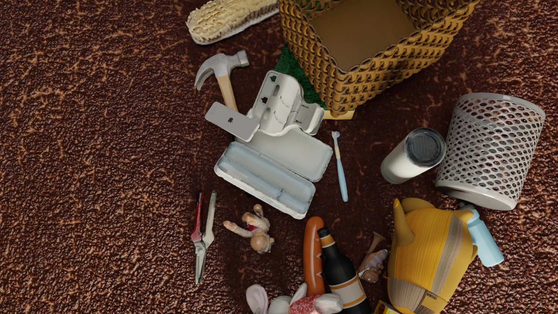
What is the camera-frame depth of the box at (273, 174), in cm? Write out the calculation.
Edges: (205, 117), (321, 177)
Real size across the line of sight ≈ 27.0 cm
Size in pixels = sqrt((321 - 205)^2 + (177 - 117)^2) = 131 px
Focal length ≈ 400 px
Distance = focal length * real size / size in pixels = 400 * 27.0 / 131 = 82.4 cm
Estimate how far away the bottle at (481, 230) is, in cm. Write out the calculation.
Edges: (460, 202), (496, 265)
Real size across the line of sight ≈ 14.2 cm
Size in pixels = sqrt((496 - 460)^2 + (265 - 202)^2) = 73 px
Distance = focal length * real size / size in pixels = 400 * 14.2 / 73 = 77.8 cm
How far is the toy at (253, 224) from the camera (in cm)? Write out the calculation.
Edges: (243, 213), (264, 253)
Real size across the line of sight ≈ 9.1 cm
Size in pixels = sqrt((264 - 243)^2 + (253 - 213)^2) = 45 px
Distance = focal length * real size / size in pixels = 400 * 9.1 / 45 = 80.9 cm
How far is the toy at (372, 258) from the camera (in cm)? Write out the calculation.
Edges: (383, 236), (365, 280)
Real size across the line of sight ≈ 9.5 cm
Size in pixels = sqrt((383 - 365)^2 + (280 - 236)^2) = 48 px
Distance = focal length * real size / size in pixels = 400 * 9.5 / 48 = 79.2 cm
